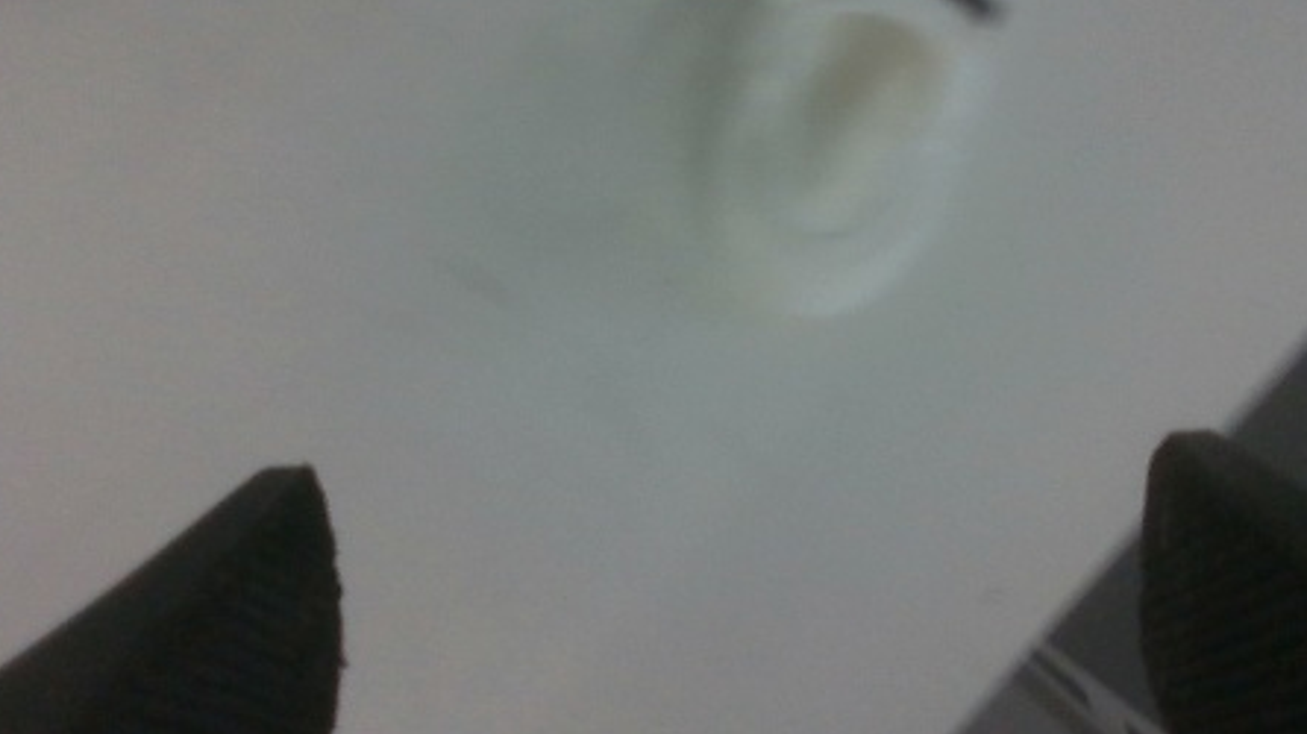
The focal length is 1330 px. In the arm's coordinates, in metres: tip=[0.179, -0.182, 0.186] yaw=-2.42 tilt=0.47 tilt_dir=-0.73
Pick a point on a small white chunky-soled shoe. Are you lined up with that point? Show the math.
Small white chunky-soled shoe: pixel (870, 30)
Going straight down, the gripper lands at: (787, 411)
Offset right in the image ≈ 0.019 m
Offset up in the image ≈ 0.073 m
Image right, in the arm's axes = (cos(yaw), sin(yaw)) = (cos(-2.42), sin(-2.42)) = (-0.751, -0.661)
Image up, in the arm's axes = (-sin(yaw), cos(yaw)) = (0.661, -0.751)
Move = offset right × image right + offset up × image up = 0.019 × (-0.751, -0.661) + 0.073 × (0.661, -0.751) = (0.034, -0.067) m
Target = tip + move = (0.179, -0.182) + (0.034, -0.067) = (0.213, -0.249) m
Length of the move = √(0.034² + (-0.067)²) = 0.075 m
Lined up (within 0.02 m)? 0.075 ≥ 0.02, so no
